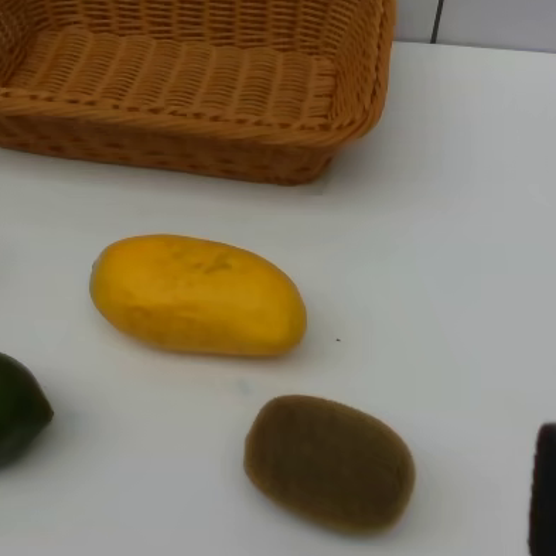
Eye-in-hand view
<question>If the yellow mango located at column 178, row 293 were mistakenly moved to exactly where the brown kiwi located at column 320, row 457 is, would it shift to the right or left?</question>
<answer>right</answer>
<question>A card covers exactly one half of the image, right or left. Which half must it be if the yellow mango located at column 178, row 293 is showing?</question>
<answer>right</answer>
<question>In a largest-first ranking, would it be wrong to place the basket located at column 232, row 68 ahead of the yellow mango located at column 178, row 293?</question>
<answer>no</answer>
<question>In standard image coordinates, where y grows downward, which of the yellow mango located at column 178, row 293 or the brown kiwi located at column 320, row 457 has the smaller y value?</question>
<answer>the yellow mango</answer>
